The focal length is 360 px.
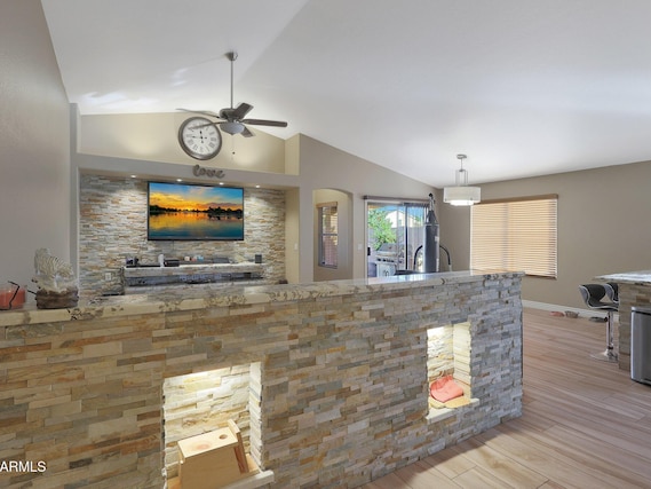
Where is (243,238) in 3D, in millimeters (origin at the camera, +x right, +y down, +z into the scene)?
(-1597, -110, 7022)

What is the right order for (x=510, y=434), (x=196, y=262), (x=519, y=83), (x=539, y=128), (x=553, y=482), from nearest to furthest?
(x=553, y=482) < (x=510, y=434) < (x=519, y=83) < (x=539, y=128) < (x=196, y=262)

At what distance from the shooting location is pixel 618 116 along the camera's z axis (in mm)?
4378

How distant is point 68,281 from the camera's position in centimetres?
146

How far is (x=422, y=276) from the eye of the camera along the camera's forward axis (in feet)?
8.49

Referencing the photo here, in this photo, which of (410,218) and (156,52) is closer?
(156,52)

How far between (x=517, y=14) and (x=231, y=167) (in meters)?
5.07

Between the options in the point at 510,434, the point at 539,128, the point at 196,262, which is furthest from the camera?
the point at 196,262

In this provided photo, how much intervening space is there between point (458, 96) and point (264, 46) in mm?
2439

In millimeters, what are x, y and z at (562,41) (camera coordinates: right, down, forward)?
(2111, -1804, 3191)

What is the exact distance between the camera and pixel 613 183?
5.97 meters

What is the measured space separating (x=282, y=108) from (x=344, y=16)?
2.68m

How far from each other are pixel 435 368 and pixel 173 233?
5.17m

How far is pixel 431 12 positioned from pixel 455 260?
6.33 m

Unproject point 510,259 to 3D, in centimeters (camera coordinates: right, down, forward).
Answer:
(389, 31, 753)

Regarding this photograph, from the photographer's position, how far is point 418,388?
2.37 m

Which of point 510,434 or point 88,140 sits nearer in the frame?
point 510,434

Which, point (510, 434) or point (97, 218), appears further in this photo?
point (97, 218)

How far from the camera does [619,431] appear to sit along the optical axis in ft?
8.92

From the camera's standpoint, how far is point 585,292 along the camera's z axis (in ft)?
14.8

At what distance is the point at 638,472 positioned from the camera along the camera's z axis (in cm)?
224

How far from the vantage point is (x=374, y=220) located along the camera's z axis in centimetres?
869

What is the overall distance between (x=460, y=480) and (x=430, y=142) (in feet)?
17.1
